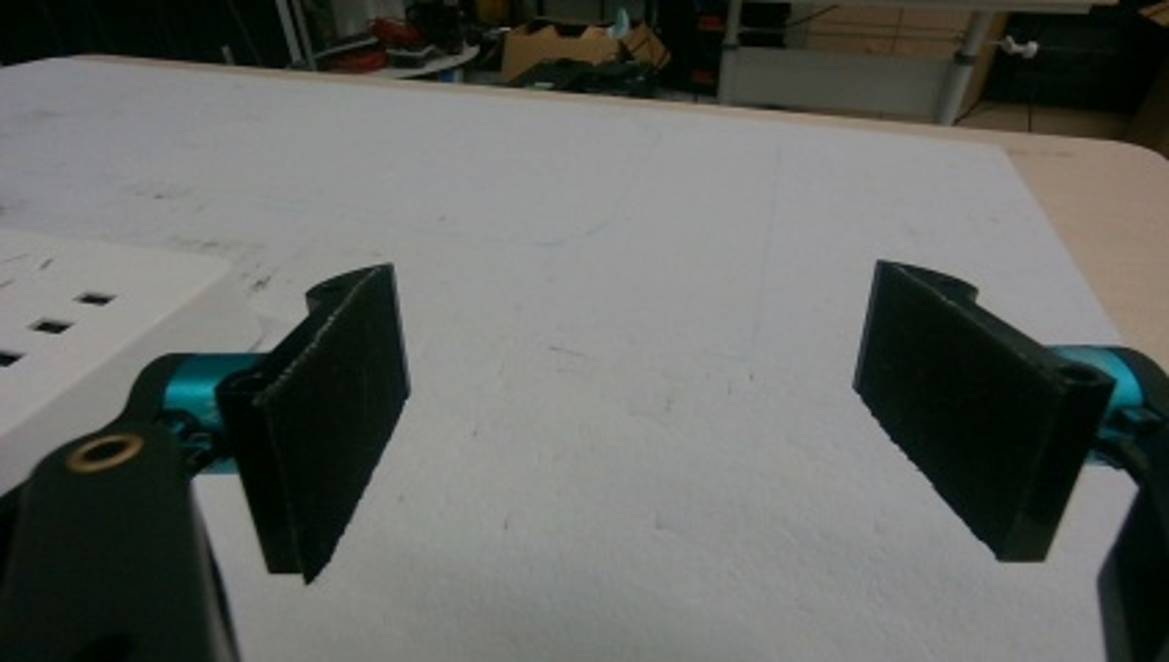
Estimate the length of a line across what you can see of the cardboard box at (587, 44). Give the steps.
Physical span ≈ 66.5 cm
Endpoints: (506, 52), (657, 38)
Span in pixels = sqrt((657 - 506)^2 + (52 - 38)^2) = 152 px
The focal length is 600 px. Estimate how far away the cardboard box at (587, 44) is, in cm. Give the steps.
Depth = focal length * physical span / span in pixels = 600 * 66.5 / 152 = 262.5 cm
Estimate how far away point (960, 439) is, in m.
0.082
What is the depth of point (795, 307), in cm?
22.1
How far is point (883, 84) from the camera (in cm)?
155.1
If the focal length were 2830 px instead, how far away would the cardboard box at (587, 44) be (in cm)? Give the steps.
Depth = focal length * physical span / span in pixels = 2830 * 66.5 / 152 = 1238.1 cm
